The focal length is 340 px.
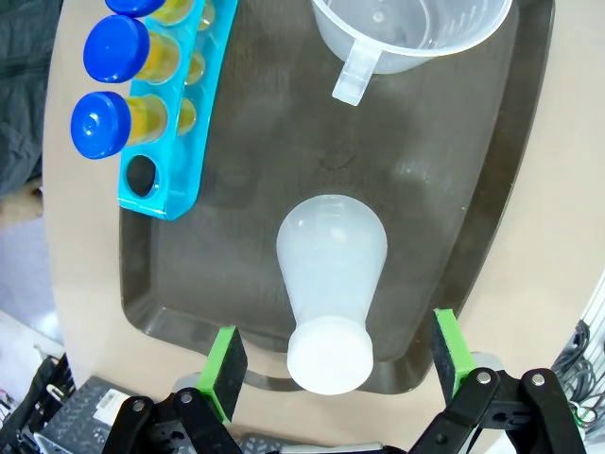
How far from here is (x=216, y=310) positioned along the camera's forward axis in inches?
12.04

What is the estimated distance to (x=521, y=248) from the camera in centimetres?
26.5

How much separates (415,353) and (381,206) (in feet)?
0.476

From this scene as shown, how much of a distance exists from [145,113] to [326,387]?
0.171m

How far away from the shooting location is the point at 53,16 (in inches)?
10.74

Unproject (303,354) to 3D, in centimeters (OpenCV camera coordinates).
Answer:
(0.0, 5.2, 14.1)

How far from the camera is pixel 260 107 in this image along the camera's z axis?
0.238m

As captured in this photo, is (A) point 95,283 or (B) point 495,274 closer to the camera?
(B) point 495,274

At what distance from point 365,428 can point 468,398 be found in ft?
1.102

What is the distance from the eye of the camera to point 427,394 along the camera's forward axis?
0.333 metres

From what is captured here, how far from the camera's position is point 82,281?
31.7 centimetres

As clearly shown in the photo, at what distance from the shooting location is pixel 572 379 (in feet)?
1.475

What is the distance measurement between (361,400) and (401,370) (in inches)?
2.78

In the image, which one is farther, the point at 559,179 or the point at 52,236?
the point at 52,236

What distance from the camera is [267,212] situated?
0.267 m

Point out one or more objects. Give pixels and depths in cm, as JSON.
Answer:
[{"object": "tray", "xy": [491, 169], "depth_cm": 23.3}, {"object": "conical flask", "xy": [330, 296], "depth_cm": 16.1}]

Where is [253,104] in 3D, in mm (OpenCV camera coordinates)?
(-37, -93, 237)

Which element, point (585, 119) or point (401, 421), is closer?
point (585, 119)
